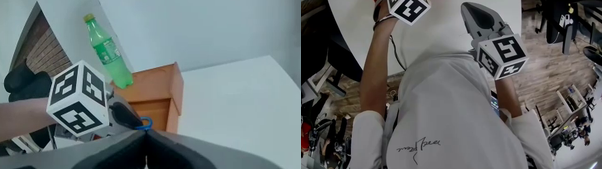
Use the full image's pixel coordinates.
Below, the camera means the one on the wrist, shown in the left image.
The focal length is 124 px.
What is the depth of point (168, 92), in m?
0.28
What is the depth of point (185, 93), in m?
0.36
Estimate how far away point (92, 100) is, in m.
0.15
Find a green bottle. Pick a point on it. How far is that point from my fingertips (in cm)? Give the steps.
Where the fingertips would meet: at (140, 128), depth ≈ 10.7 cm
Green bottle: at (108, 52), depth ≈ 33.1 cm
Forward = object depth − fingertip depth = 33.1 − 10.7 = 22.4 cm
Right of the fingertips ≈ -10.3 cm
Down from the fingertips ≈ -10.3 cm
Straight-line distance = √(forward² + right² + down²) = √(22.4² + (-10.3)² + (-10.3)²) = 26.7 cm
